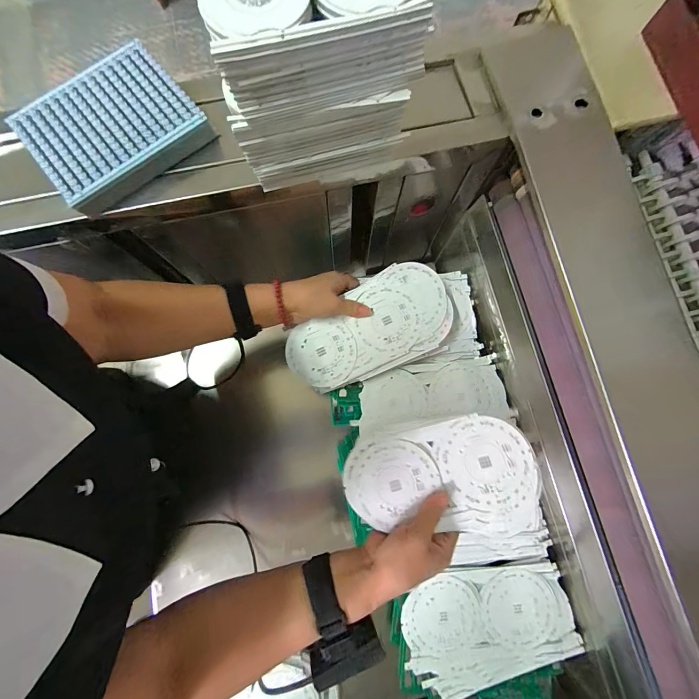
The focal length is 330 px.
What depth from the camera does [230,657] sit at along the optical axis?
0.915 feet

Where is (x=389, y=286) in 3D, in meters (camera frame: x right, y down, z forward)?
(0.054, -0.086, 0.445)

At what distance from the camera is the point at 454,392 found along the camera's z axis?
482 millimetres

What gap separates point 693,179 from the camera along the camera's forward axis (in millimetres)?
408

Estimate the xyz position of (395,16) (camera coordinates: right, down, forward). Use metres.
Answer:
(0.028, -0.199, 0.195)

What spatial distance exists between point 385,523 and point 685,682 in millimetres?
324

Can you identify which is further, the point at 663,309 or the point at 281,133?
the point at 663,309

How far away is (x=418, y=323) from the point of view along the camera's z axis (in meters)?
0.45

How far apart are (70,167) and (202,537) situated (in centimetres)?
56.8

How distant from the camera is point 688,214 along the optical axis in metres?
0.40

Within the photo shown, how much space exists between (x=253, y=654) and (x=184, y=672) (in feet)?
0.18

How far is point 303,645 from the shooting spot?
29.7cm

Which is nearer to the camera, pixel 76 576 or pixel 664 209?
pixel 76 576

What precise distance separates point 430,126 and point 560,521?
0.54m

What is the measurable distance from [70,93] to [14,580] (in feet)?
1.37

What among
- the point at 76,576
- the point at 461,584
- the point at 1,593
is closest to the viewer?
the point at 1,593

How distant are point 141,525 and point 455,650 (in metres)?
0.46

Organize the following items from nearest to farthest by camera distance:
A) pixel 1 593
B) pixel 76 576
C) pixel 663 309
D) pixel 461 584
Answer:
pixel 1 593 → pixel 76 576 → pixel 663 309 → pixel 461 584

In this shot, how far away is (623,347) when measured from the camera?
16.73 inches

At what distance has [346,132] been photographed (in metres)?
0.27

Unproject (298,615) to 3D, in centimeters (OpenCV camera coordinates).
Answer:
(-4.7, 24.5, 30.1)

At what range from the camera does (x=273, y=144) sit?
0.856 feet

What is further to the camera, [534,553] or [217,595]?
[534,553]
